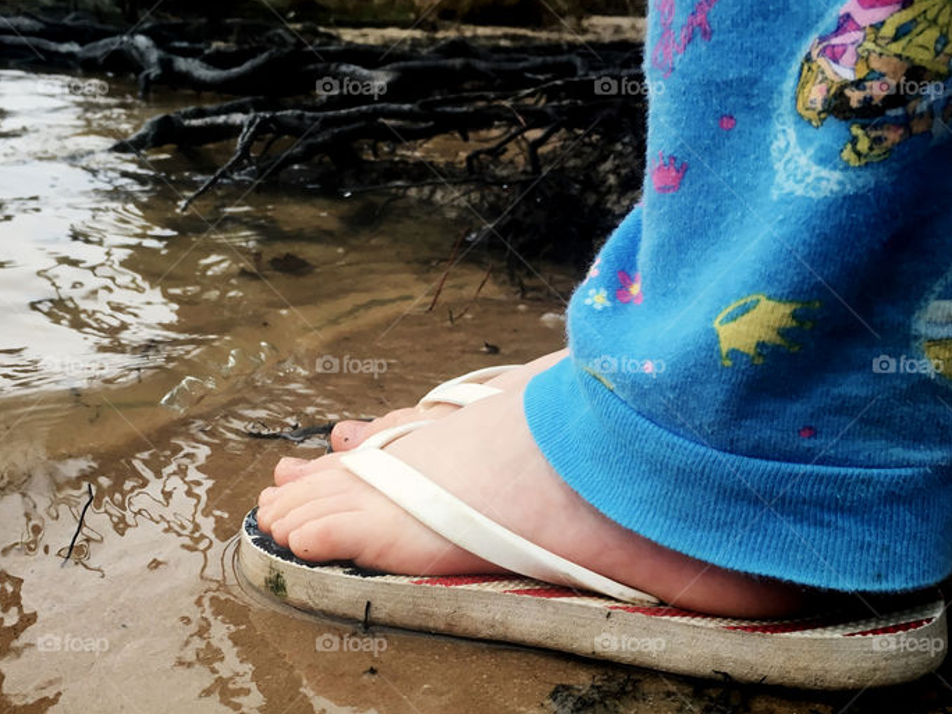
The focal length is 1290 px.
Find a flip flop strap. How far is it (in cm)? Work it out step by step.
Location: (473, 525)
Opposite edges: (343, 455), (654, 603)
Span in the image = sqrt((654 - 343)^2 + (603 - 455)^2) = 344 px
Physical span: about 9.8 cm
Depth = focal length * physical span / span in the image = 1290 * 9.8 / 344 = 36.8 cm
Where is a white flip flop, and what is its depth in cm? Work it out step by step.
Location: (593, 603)
Opposite edges: (242, 536), (938, 664)
Span in the image = sqrt((938 - 242)^2 + (664 - 536)^2) = 708 px
Physical span: about 19.3 cm
Depth = focal length * physical span / span in the image = 1290 * 19.3 / 708 = 35.2 cm
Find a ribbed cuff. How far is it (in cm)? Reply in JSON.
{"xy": [749, 497], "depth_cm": 33.3}
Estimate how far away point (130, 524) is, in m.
0.425
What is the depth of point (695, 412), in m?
0.335
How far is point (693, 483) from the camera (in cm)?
33.8
